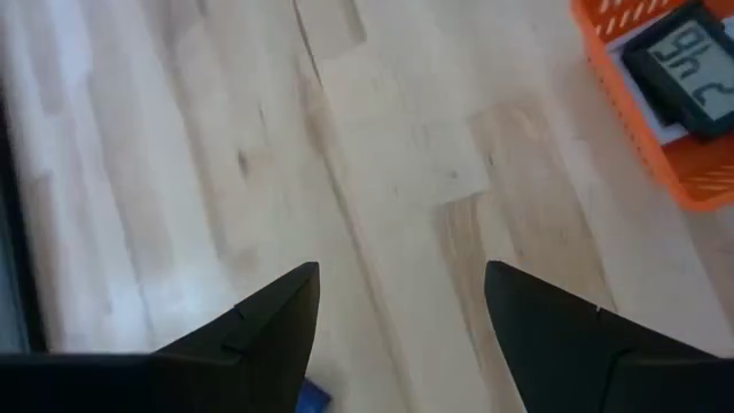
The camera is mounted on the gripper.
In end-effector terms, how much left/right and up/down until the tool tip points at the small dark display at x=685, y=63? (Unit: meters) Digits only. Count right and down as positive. (0.140, -0.061)
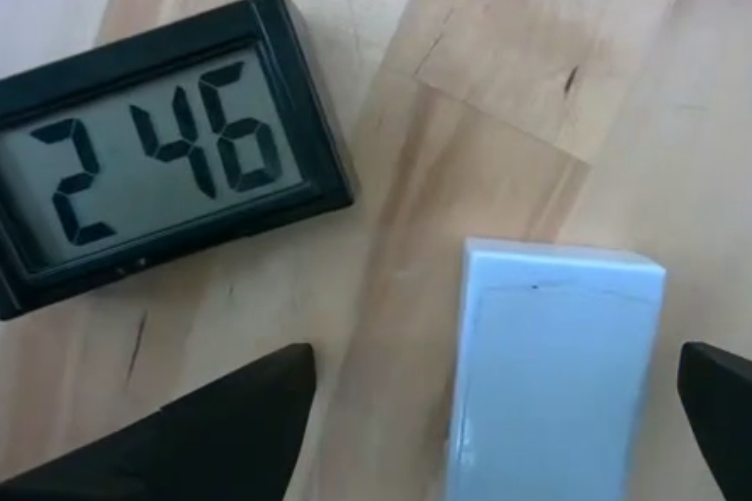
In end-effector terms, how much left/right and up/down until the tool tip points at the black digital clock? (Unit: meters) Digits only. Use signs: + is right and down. (-0.059, -0.044)
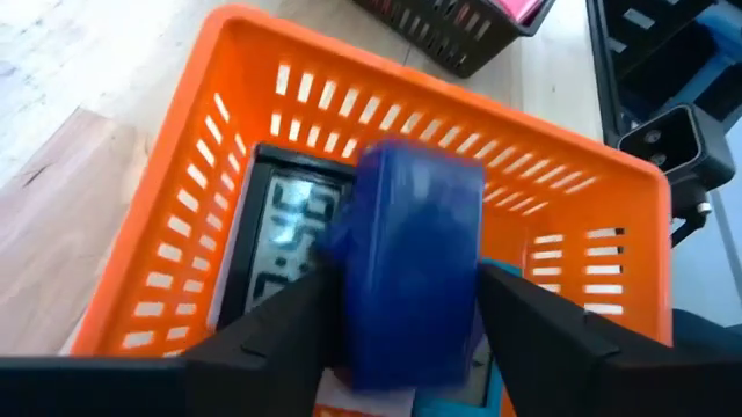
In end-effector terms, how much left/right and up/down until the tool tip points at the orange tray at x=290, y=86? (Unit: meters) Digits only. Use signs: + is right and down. (-0.038, -0.052)
